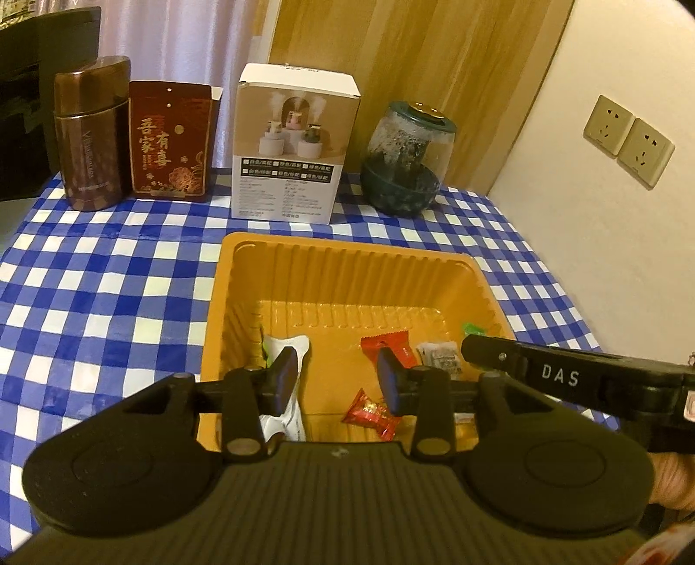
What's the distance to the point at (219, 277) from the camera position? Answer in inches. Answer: 9.8 in.
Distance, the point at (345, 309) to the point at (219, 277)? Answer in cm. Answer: 14.2 cm.
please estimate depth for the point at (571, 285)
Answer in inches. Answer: 18.4 in.
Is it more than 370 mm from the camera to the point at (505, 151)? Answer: Yep.
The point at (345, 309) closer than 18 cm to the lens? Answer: Nope.
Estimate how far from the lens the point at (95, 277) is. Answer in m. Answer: 0.277 m.
